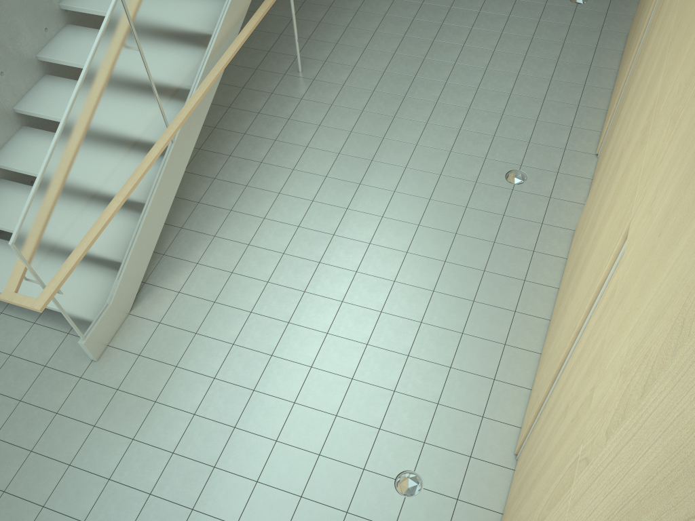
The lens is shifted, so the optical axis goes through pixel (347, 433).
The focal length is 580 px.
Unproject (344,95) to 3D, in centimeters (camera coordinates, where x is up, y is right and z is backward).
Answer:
(334, -3, -571)

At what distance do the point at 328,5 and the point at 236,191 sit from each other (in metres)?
3.02

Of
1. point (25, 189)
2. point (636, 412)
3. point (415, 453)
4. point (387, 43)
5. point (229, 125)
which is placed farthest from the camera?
point (387, 43)

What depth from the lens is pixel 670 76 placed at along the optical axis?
2.16 m

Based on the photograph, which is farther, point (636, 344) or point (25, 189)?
point (25, 189)

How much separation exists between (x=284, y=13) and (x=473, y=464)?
225 inches

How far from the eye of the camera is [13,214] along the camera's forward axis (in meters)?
4.70

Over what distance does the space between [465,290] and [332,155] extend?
196 cm

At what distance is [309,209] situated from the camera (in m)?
5.01

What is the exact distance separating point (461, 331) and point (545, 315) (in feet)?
2.13

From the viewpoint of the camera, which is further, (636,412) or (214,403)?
(214,403)

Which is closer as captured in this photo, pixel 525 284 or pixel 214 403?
pixel 214 403

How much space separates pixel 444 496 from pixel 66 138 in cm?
324

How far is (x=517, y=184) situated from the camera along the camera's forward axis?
5.02m

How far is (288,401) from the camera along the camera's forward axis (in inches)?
163

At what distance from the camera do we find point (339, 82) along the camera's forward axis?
581 cm

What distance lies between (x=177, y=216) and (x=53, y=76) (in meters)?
1.60

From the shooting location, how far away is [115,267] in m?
4.30

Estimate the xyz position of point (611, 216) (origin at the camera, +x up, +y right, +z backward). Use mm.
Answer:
(987, 1203, -2631)

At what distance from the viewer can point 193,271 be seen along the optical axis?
4.76 metres

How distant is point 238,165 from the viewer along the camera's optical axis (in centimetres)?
531

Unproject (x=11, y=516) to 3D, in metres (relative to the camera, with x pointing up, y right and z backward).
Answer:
(-0.56, -2.24, -3.85)

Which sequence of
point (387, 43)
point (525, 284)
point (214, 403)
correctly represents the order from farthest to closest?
point (387, 43) > point (525, 284) > point (214, 403)
